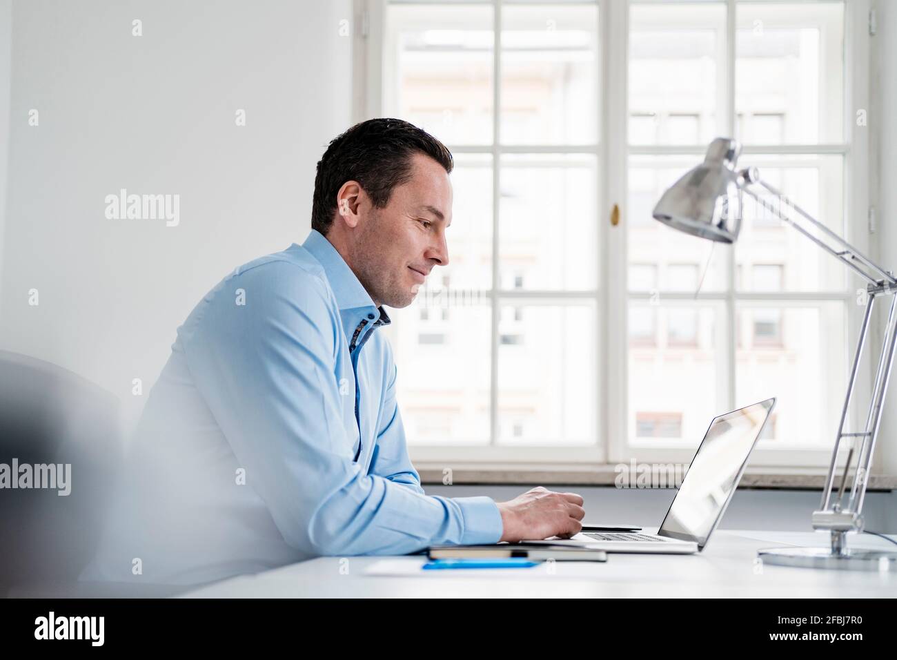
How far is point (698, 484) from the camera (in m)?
1.307
